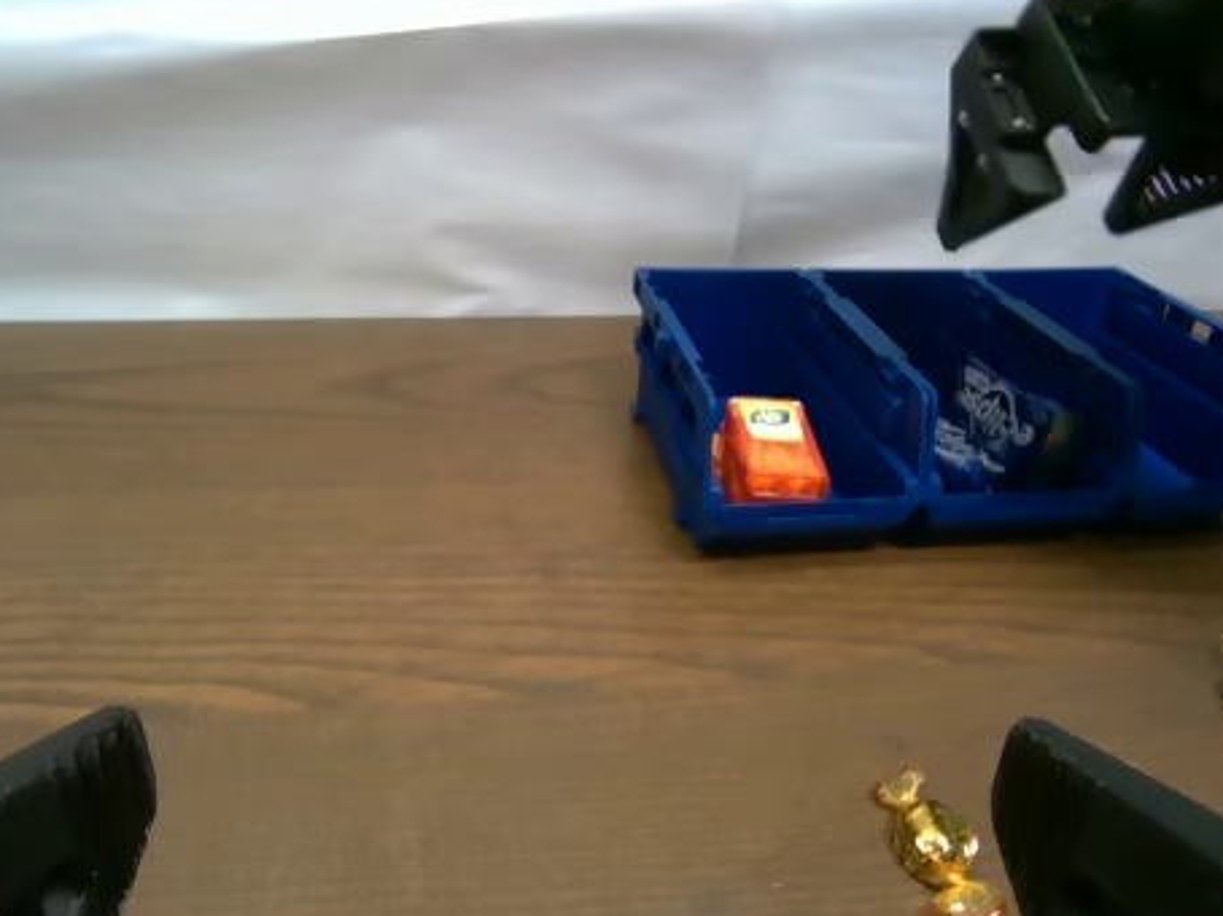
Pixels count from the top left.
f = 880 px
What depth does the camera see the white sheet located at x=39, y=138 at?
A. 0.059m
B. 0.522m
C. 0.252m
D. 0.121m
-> B
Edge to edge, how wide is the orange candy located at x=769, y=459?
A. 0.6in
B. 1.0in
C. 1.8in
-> C
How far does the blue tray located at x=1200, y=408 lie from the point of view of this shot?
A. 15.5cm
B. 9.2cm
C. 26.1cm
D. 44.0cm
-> D
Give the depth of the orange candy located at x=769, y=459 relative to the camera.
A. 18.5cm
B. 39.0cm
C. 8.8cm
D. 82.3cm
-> B
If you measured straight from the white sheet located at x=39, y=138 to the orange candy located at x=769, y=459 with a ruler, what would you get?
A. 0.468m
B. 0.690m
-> A
